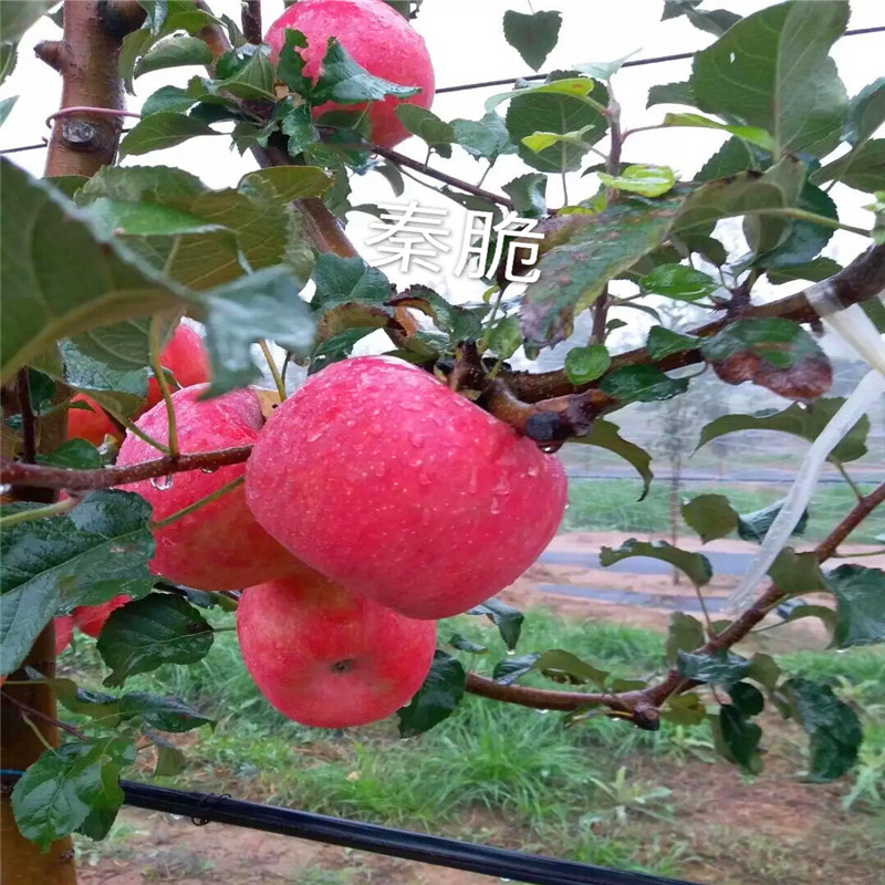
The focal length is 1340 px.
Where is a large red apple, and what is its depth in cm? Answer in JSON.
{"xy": [403, 487], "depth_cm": 36.9}
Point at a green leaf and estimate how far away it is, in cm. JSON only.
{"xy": [795, 426], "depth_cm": 55.8}
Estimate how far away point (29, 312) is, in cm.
29.1
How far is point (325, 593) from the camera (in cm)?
46.4
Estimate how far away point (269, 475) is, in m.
0.380
